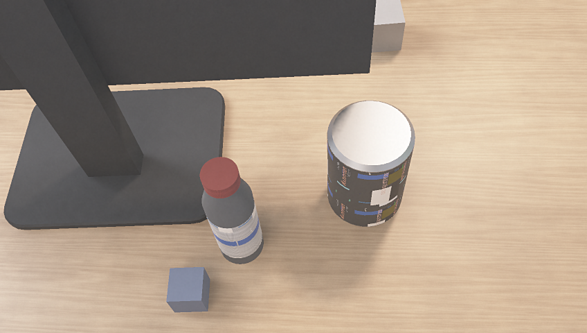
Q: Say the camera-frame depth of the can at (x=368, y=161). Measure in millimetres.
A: 453
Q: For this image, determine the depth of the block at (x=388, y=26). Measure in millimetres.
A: 629
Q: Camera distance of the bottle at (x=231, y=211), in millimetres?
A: 446
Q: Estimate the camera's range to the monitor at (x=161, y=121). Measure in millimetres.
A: 613
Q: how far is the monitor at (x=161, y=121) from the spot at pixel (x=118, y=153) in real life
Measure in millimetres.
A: 83
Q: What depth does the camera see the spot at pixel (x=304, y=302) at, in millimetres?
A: 508
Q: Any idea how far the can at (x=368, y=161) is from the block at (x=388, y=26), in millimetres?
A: 238
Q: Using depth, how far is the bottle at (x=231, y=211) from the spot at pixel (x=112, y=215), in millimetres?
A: 170
